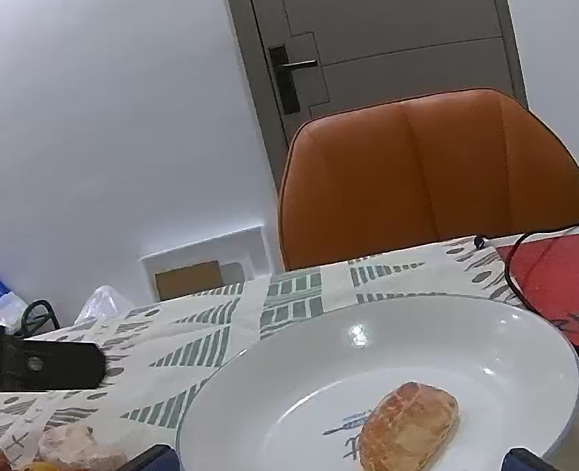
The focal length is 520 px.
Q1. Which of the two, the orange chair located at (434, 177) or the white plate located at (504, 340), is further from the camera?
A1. The orange chair, I'd say.

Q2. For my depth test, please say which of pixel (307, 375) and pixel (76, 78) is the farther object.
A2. I think pixel (76, 78).

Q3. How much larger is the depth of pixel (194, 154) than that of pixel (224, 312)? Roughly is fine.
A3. 49 inches, approximately.

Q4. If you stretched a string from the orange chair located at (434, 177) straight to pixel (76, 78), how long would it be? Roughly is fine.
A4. Straight line: 57 inches.

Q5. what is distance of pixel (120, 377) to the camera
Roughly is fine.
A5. About 17 inches.

